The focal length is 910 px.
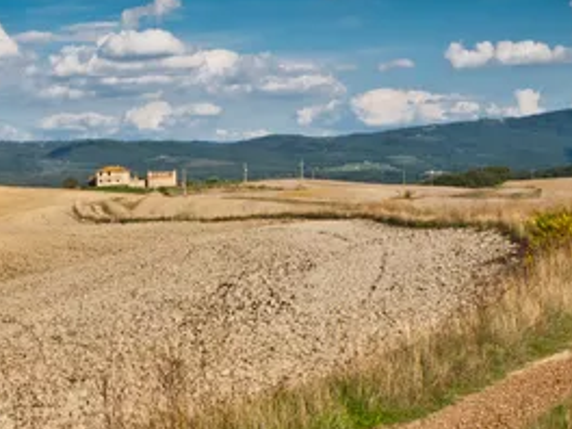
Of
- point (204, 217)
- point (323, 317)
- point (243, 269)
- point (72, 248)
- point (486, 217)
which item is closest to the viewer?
point (323, 317)

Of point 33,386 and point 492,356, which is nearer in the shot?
point 492,356

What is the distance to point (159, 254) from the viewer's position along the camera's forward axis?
4956 centimetres

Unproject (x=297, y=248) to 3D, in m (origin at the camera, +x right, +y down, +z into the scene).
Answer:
(0.55, 1.71, 46.22)

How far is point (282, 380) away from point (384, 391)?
2.73 metres

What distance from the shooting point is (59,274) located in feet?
156

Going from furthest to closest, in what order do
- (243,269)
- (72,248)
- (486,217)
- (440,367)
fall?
(72,248), (486,217), (243,269), (440,367)

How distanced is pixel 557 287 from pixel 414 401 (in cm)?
1035

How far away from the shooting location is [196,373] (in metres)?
18.8

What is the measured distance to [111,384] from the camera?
19.2m

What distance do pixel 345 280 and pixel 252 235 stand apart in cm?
1719

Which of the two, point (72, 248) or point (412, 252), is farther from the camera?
point (72, 248)

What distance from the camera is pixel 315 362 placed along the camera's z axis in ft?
63.8

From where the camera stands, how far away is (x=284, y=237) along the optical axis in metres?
49.8

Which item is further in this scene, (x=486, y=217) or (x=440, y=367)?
(x=486, y=217)

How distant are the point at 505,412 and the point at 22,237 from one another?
183ft

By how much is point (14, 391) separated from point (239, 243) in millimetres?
28858

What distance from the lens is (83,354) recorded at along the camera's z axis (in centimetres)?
2550

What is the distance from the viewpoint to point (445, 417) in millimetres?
13533

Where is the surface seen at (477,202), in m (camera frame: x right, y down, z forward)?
(14.26, -0.86, 70.68)

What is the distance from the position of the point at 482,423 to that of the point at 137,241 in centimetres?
5001

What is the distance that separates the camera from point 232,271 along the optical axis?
4080 cm

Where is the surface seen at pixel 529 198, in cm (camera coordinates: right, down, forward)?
(2085, -136, 8177)
